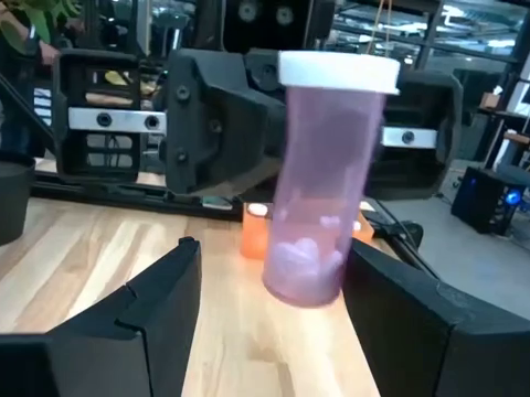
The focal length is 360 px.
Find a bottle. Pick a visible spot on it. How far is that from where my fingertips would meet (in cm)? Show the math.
Where the fingertips would meet: pixel (280, 256), depth ≈ 10.9 cm
Bottle: pixel (321, 210), depth ≈ 8.7 cm
Ahead = object depth − fingertip depth = 8.7 − 10.9 = -2.2 cm
Right of the fingertips ≈ 0.8 cm
Down from the fingertips ≈ -1.5 cm
Straight-line distance = √(ahead² + right² + down²) = √((-2.2)² + 0.8² + (-1.5)²) = 2.8 cm
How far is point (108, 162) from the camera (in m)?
0.166
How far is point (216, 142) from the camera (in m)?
0.143
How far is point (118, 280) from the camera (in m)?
0.418
